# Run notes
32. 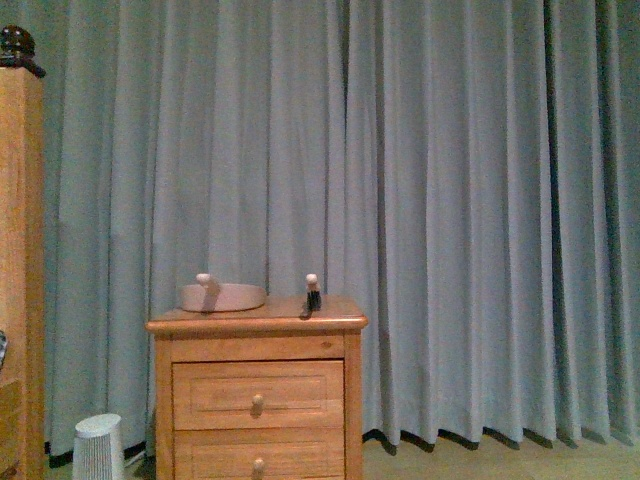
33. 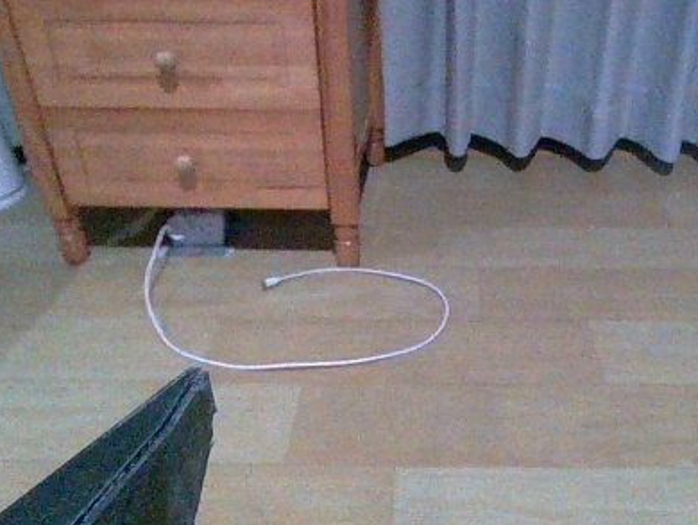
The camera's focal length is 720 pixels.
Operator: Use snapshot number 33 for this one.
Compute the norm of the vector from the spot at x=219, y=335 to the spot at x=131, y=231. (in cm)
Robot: 35.7
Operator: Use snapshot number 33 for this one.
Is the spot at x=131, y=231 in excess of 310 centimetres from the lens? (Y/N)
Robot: N.
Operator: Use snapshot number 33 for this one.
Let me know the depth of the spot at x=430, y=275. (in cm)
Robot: 108.3
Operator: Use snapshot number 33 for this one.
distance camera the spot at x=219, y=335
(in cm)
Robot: 100.8
